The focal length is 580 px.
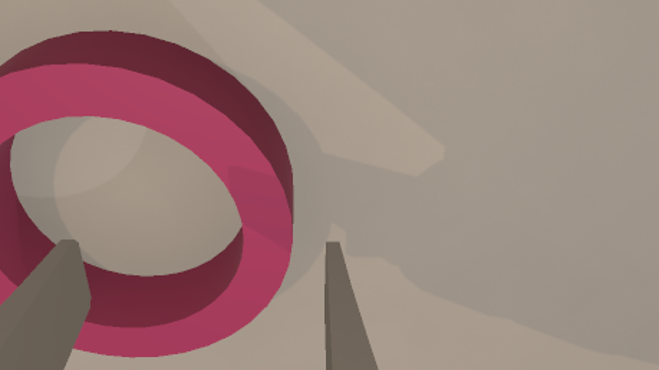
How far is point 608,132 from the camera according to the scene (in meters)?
0.178

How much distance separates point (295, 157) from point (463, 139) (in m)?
0.051

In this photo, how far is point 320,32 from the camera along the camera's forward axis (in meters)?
0.157

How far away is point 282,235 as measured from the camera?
165mm

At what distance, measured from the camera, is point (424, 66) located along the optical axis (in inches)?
6.44

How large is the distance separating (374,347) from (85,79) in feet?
0.488

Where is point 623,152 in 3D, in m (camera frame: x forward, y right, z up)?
(0.183, 0.090, 0.010)

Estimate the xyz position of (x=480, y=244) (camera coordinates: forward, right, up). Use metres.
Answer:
(0.201, 0.051, -0.020)

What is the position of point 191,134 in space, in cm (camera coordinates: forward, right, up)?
(14.5, -3.5, 1.3)

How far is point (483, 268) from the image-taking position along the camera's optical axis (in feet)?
0.680

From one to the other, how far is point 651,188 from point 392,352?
108 mm

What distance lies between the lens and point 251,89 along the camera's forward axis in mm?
165

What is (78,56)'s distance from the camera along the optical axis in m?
0.137

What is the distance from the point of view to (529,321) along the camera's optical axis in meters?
0.223

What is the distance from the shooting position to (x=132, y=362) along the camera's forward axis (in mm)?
228
